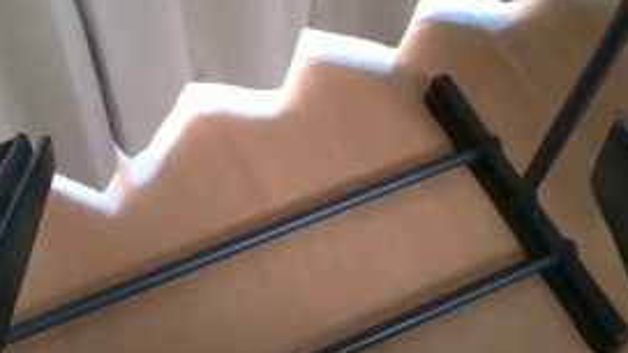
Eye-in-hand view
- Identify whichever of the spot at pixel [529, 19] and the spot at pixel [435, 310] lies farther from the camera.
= spot at pixel [529, 19]
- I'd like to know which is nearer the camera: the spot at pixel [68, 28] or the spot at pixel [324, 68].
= spot at pixel [68, 28]
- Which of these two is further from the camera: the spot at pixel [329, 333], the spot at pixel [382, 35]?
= spot at pixel [382, 35]
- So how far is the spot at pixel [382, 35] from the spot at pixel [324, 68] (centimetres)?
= 9.6
